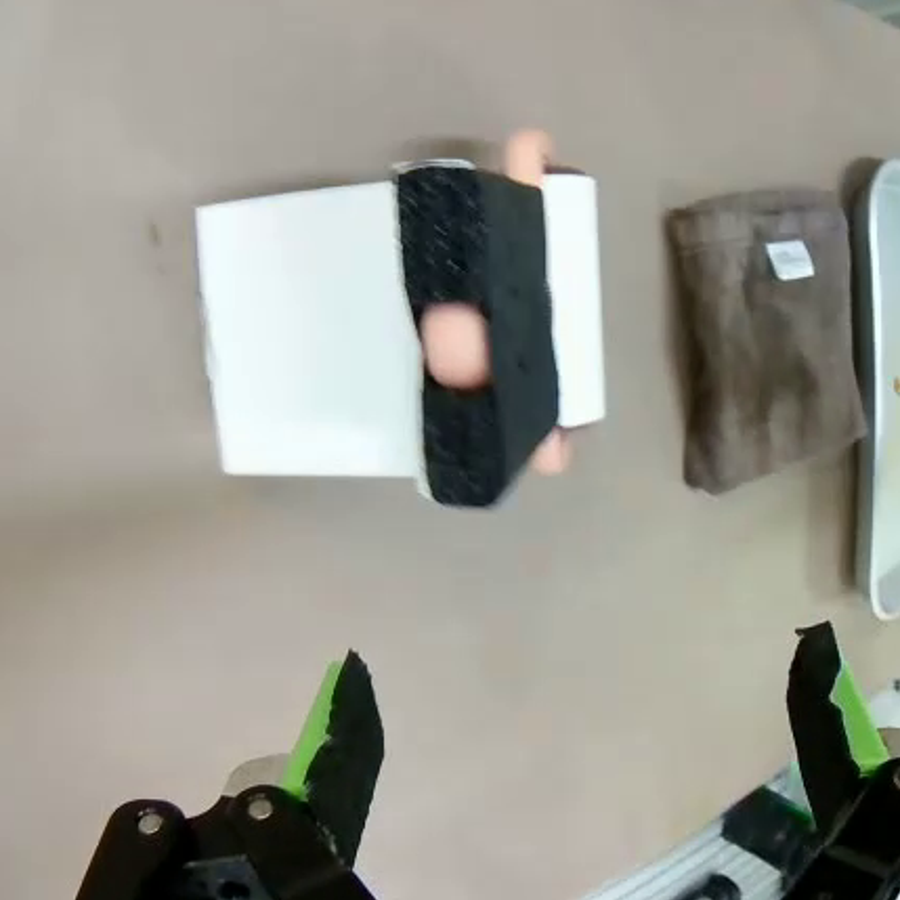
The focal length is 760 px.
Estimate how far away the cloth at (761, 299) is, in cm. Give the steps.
Real size: about 17.2 cm
Edge pixels: (753, 194), (776, 470)
Size in the image = sqrt((776 - 753)^2 + (470 - 194)^2) = 277 px
Distance from the camera = focal length * real size / size in the image = 760 * 17.2 / 277 = 47.2 cm
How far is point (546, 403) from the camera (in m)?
0.232
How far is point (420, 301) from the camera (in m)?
0.172
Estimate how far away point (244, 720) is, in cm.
30.1
